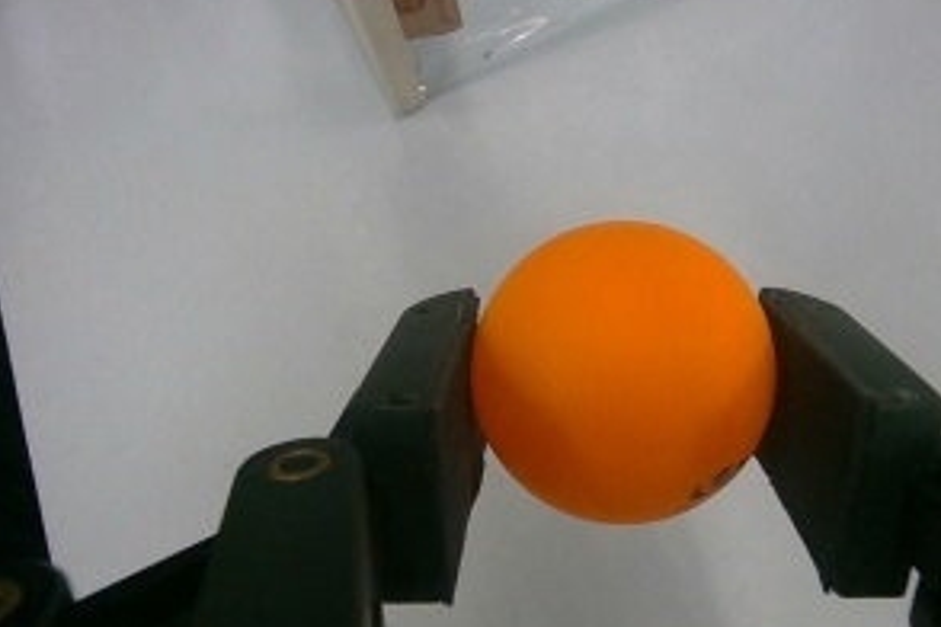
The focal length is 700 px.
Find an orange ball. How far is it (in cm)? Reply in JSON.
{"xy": [622, 363], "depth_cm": 8.7}
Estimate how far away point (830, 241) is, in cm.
20.3
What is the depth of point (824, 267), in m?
0.202
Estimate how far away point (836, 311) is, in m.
0.099
